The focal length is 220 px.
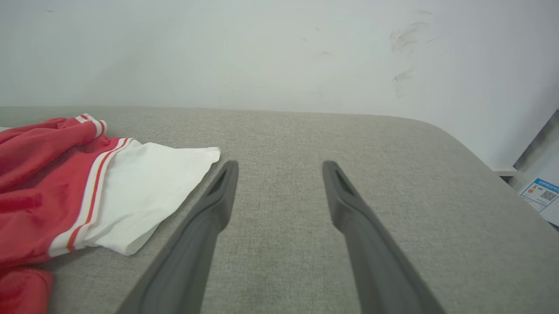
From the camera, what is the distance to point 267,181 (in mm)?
227

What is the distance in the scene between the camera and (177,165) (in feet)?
0.774

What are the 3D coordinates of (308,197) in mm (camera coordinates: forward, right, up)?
(214, 29, -43)

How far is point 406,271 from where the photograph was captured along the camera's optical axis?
59 millimetres

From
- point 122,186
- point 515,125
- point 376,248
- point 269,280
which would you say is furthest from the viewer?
point 515,125

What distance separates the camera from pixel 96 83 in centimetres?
55.6

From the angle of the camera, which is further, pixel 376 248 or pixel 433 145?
pixel 433 145

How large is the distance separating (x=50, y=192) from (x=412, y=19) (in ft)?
2.235

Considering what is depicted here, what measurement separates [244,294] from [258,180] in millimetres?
109

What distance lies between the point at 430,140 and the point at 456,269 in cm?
22.3

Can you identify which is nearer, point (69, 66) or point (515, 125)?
point (69, 66)

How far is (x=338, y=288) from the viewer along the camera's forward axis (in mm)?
150

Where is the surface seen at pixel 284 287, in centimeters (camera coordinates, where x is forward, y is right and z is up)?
(14.9, 0.4, -9.4)

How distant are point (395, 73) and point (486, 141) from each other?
42.3 cm

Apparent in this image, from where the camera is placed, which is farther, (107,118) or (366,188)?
(107,118)

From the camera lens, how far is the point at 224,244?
0.170m

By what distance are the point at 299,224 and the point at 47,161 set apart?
265mm

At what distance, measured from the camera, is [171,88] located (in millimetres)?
563

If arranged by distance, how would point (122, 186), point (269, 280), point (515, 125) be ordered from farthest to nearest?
point (515, 125) → point (122, 186) → point (269, 280)

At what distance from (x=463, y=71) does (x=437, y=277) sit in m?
0.605

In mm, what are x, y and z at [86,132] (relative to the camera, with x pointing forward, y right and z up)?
(245, -231, 27)

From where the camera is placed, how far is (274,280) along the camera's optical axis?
0.152m

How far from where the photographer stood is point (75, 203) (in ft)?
0.601
